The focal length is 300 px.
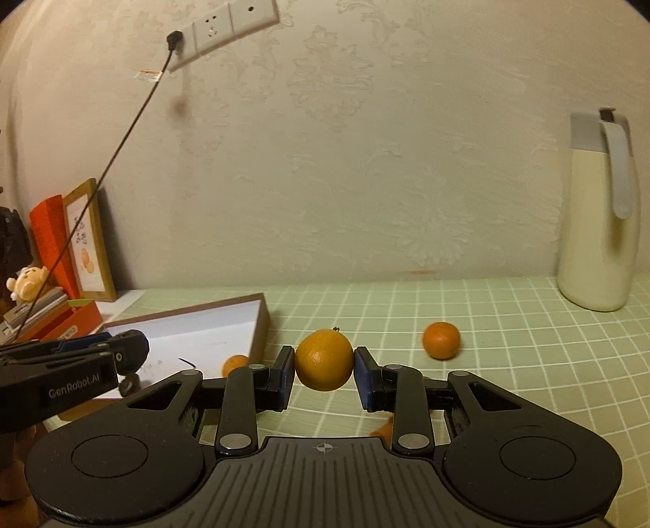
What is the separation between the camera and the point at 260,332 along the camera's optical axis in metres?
0.38

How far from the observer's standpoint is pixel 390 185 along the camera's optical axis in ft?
1.51

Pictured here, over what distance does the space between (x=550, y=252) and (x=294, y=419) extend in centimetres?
47.1

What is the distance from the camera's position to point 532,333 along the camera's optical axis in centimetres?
30.6

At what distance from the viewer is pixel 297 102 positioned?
17.34 inches

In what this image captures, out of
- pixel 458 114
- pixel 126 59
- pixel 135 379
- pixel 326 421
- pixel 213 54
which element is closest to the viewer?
pixel 326 421

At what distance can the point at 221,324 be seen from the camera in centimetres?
46.4

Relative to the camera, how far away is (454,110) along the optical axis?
37.6 centimetres

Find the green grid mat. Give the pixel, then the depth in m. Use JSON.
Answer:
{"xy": [528, 366], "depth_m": 0.263}

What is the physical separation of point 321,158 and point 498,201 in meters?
0.30

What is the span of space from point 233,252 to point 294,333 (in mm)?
268

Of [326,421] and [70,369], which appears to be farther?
[326,421]

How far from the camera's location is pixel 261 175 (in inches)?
20.29

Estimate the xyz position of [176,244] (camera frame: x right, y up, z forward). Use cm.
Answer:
(-34.5, 8.2, 64.5)

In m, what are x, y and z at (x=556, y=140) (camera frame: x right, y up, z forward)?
(0.362, 0.218, 0.334)

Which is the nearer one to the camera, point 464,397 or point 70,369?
point 464,397

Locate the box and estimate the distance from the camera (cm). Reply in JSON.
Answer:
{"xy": [260, 321], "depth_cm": 39.8}

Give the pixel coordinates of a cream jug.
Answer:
(597, 219)

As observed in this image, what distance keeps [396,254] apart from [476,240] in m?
0.14

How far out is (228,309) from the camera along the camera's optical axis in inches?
17.99
